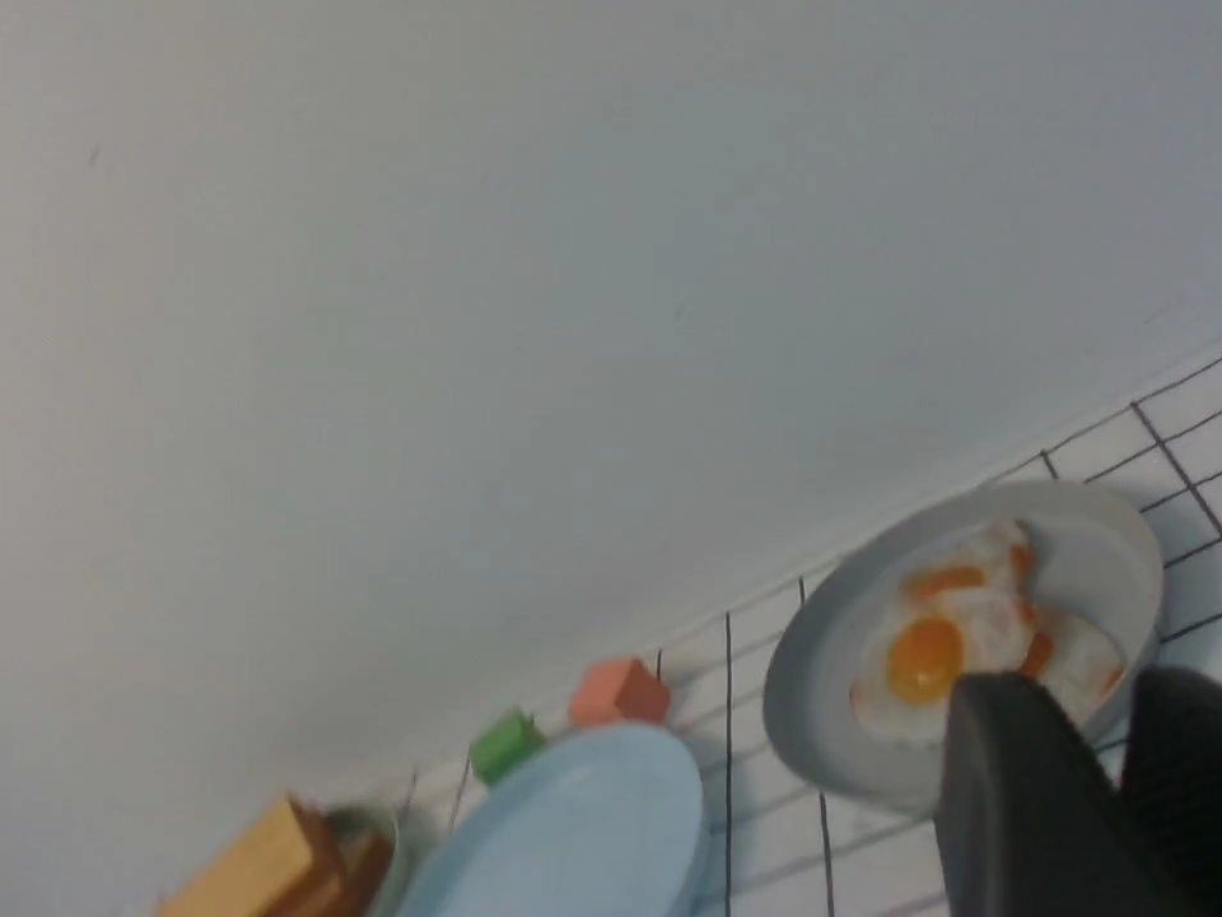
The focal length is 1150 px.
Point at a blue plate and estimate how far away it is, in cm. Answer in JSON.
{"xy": [577, 845], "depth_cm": 57.6}
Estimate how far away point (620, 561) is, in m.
0.67
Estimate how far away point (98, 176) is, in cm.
57.6
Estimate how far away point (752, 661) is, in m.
0.61
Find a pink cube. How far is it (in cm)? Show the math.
Location: (623, 696)
Endpoints: (574, 695), (668, 689)
Size in pixels = √((668 - 574)² + (695 - 689)²) = 94 px
Actual size ≈ 5.1 cm
Depth = focal length × actual size / size in pixels = 1150 × 5.1 / 94 = 62.4 cm
